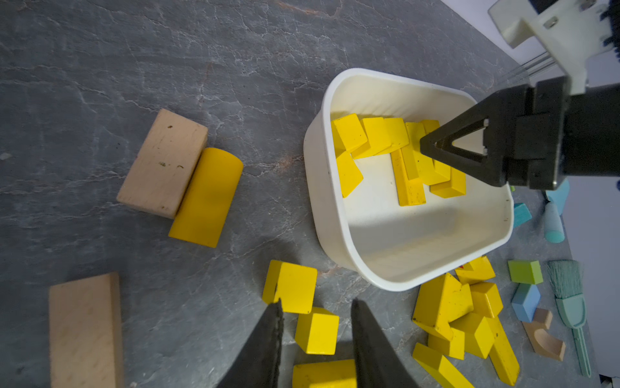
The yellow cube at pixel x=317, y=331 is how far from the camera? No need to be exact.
About 161 mm.
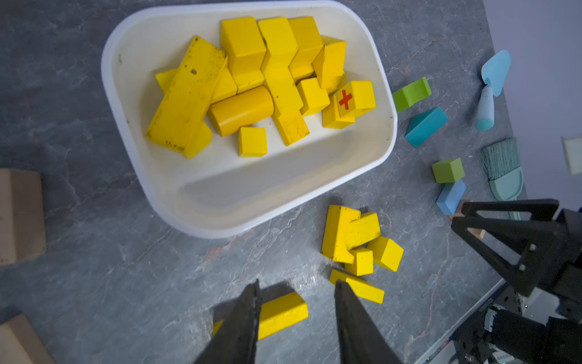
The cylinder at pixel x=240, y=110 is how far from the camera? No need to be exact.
About 198 mm.
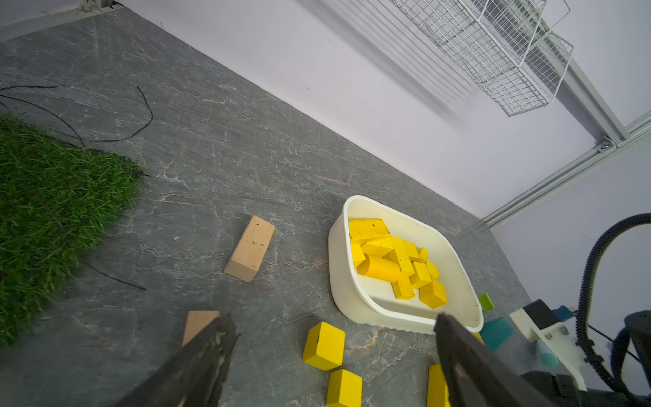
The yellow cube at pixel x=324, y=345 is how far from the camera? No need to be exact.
About 223 mm.
